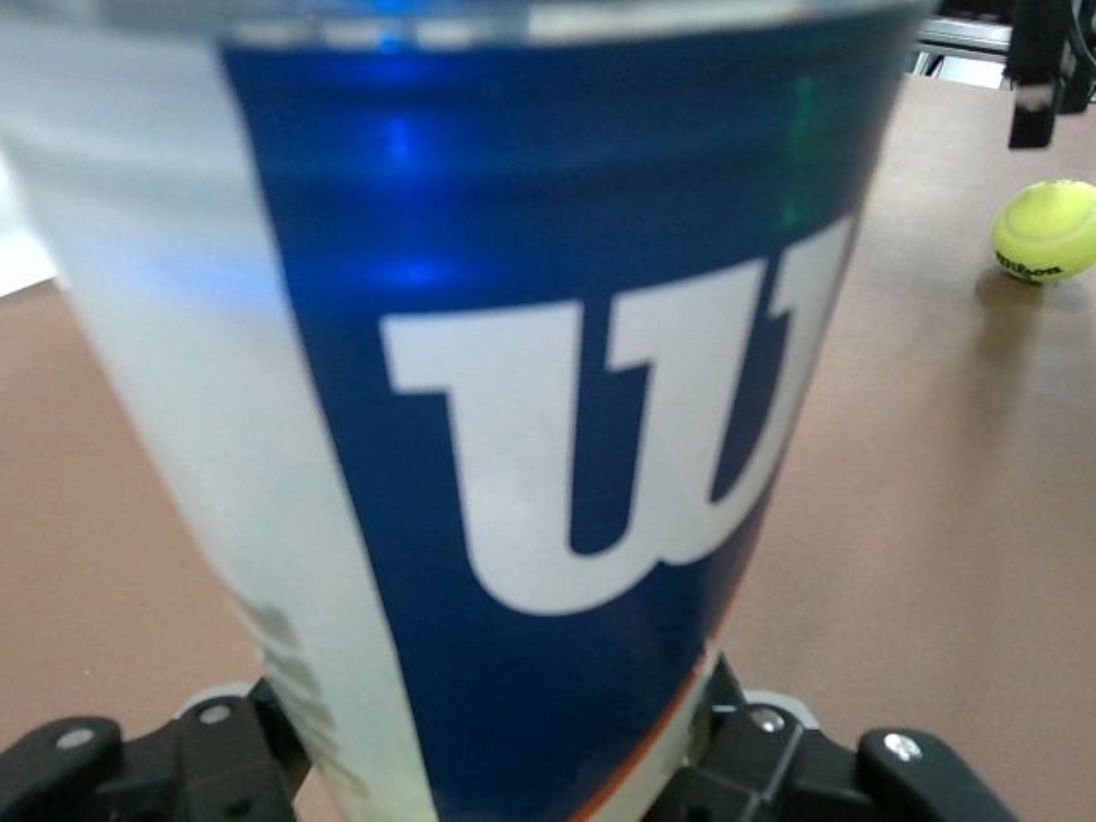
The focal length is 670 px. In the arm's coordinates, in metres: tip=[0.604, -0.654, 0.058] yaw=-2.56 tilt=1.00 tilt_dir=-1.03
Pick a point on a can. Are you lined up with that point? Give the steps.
Can: pixel (454, 290)
Where the gripper would land if it went straight down: (509, 771)
Offset right in the picture ≈ -0.005 m
Offset up in the picture ≈ -0.034 m, after correcting for the viewing angle (in raw pixels, the point is above the landing spot)
Picture right, in the arm's axes = (cos(yaw), sin(yaw)) = (cos(-2.56), sin(-2.56)) = (-0.836, -0.549)
Picture up, in the arm's axes = (-sin(yaw), cos(yaw)) = (0.549, -0.836)
Move = offset right * picture right + offset up * picture up = -0.005 * (-0.836, -0.549) + (-0.034) * (0.549, -0.836) = (-0.014, 0.031) m
New position = tip + move = (0.604, -0.654) + (-0.014, 0.031) = (0.590, -0.623) m
Distance to move = sqrt((-0.014)^2 + 0.031^2) = 0.034 m
Lined up (within 0.02 m)? 0.034 >= 0.02, so no
